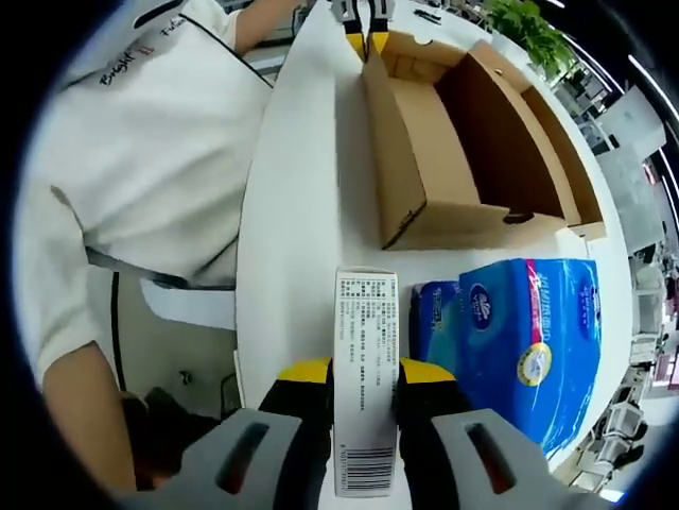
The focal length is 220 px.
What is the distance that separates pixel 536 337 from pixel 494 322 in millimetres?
23

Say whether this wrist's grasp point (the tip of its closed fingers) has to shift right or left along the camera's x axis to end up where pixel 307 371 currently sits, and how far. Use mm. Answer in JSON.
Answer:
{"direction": "left", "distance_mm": 34}

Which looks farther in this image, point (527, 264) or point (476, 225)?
point (476, 225)

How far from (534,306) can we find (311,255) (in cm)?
16.1

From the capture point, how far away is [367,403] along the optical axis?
3.32 inches

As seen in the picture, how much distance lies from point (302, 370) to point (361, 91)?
0.323 metres

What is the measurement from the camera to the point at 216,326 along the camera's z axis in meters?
0.233

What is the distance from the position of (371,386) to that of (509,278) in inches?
3.01

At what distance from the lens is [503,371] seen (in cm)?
7.4

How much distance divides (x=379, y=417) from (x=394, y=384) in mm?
17

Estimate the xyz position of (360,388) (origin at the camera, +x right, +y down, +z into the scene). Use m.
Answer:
(0.001, 0.057, 0.087)

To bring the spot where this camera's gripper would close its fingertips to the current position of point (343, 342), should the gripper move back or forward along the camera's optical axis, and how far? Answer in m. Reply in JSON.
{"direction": "back", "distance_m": 0.033}

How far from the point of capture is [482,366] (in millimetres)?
90

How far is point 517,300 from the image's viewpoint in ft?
0.246

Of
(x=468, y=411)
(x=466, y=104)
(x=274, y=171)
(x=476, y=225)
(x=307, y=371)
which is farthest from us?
(x=466, y=104)

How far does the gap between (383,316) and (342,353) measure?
2.5 centimetres

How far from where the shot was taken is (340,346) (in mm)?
94

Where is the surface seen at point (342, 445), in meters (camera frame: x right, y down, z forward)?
(-0.007, 0.085, 0.076)

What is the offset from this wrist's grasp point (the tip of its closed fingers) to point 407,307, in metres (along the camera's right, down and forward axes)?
(0.032, -0.014, 0.058)

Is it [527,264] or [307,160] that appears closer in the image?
[527,264]

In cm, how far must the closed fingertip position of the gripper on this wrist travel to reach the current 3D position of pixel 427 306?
5.0

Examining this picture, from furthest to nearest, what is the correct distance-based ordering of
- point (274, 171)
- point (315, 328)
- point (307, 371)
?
point (274, 171)
point (315, 328)
point (307, 371)

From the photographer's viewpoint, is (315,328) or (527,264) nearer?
(527,264)

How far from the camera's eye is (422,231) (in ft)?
0.483

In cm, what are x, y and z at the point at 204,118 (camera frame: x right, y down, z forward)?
(-15.6, -14.3, 15.3)

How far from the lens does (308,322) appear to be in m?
0.171

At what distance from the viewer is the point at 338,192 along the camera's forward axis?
0.662ft
